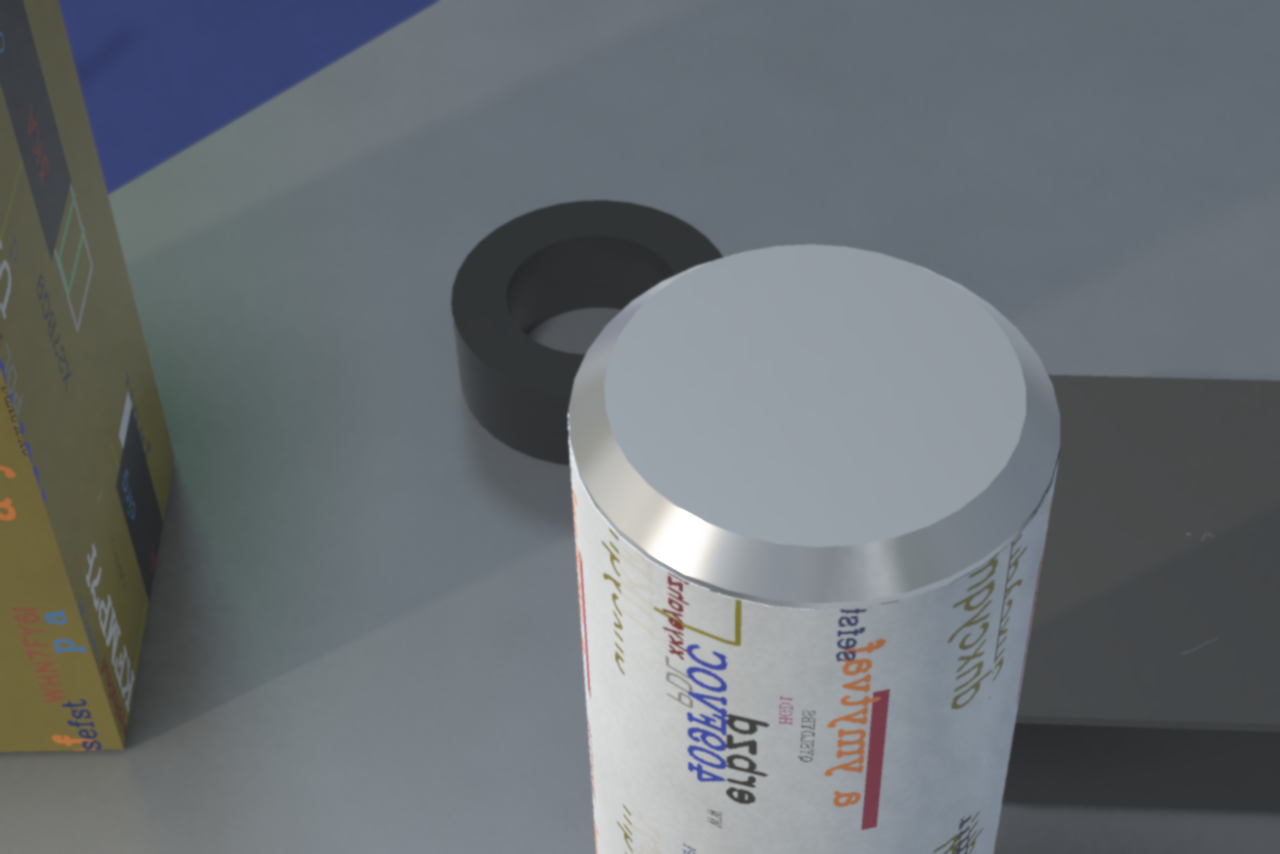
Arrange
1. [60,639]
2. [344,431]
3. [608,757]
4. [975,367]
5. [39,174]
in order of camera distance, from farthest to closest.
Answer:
[344,431]
[60,639]
[39,174]
[608,757]
[975,367]

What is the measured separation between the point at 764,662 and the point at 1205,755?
5.54 inches

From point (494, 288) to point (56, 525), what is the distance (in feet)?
0.37

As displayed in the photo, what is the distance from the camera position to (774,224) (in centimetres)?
46.1

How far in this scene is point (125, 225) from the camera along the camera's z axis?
46.5cm

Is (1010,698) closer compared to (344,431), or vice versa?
(1010,698)

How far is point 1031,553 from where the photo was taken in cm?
24.2

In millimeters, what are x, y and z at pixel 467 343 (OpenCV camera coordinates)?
(-31, -15, 412)

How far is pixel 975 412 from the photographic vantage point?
0.786ft

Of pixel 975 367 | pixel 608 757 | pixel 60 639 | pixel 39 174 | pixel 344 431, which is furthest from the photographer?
pixel 344 431

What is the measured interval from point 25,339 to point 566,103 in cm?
19.0

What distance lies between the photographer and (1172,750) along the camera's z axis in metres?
0.35

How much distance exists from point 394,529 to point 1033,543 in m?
0.19

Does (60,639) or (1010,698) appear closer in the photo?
(1010,698)

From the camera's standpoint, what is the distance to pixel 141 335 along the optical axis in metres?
0.40

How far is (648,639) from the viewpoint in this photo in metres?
0.24

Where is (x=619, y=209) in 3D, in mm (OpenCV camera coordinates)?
(-4, -42, 437)

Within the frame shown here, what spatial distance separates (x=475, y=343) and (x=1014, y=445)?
0.19 metres

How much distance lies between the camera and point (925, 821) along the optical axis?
0.26 m

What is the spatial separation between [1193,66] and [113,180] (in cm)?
123.3

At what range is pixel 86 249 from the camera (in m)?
0.36

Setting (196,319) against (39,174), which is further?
(196,319)

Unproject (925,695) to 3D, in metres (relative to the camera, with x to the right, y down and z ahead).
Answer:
(0.031, 0.029, 0.243)
